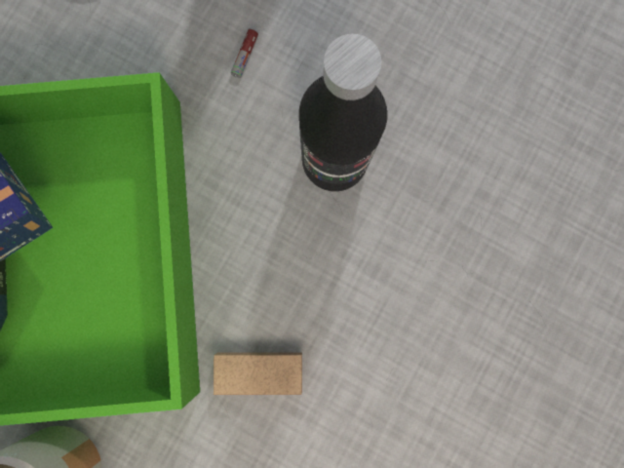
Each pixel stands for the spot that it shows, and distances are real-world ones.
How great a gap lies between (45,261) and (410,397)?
1.124ft

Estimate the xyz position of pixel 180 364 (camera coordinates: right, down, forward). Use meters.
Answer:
(-0.100, 0.099, 0.456)

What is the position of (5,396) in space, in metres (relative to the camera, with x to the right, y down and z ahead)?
(-0.265, 0.140, 0.518)

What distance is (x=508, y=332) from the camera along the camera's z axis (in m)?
0.526

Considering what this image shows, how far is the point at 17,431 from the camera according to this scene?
518mm

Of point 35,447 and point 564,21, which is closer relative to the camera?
point 35,447

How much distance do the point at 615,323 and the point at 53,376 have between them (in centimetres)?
49.4

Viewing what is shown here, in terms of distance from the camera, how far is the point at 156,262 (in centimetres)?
52.9

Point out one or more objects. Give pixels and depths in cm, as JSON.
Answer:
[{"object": "battery", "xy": [244, 53], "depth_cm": 53.9}, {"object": "box", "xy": [257, 373], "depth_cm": 50.1}]

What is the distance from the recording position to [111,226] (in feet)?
1.744

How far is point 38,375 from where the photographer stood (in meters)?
0.519

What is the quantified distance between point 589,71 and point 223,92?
0.335m

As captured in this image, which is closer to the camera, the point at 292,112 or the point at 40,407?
the point at 40,407

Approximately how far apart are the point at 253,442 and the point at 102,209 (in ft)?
0.799

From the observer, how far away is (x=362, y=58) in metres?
0.311

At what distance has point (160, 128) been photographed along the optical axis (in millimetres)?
466

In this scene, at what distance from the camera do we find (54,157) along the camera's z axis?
537 mm

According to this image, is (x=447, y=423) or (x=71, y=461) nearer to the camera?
(x=71, y=461)
